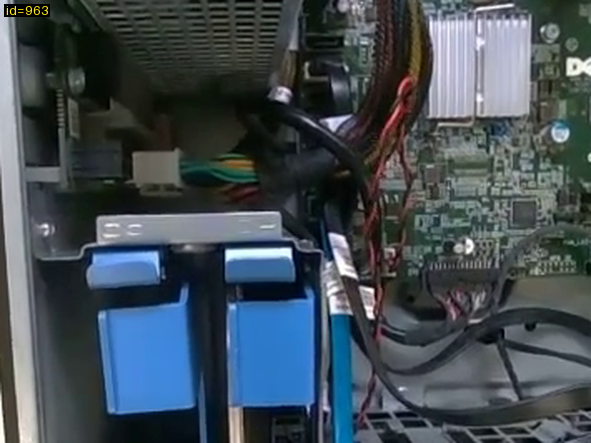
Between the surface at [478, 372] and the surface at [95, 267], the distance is 224 millimeters.
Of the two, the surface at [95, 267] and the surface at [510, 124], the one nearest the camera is the surface at [95, 267].
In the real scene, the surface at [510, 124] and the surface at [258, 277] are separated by 189 millimeters, point to point.
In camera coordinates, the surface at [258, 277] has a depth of 156 millimeters.
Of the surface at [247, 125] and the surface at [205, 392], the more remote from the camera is the surface at [247, 125].
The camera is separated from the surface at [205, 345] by 170 millimeters.
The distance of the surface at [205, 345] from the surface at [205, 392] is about 14 millimeters.
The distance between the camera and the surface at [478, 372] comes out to 318 millimeters.
